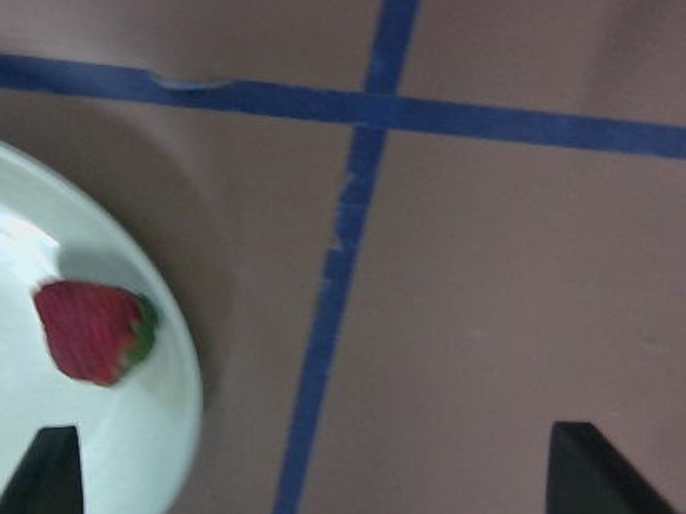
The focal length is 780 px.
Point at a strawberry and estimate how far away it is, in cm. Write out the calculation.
Location: (97, 325)
Edges: (44, 326), (153, 342)
Size in pixels = √((153 - 44)² + (342 - 326)²) = 110 px
Actual size ≈ 3.2 cm
Depth = focal length × actual size / size in pixels = 780 × 3.2 / 110 = 22.7 cm
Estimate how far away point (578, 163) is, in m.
0.23
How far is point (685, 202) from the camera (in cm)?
23.1
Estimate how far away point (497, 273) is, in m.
0.24
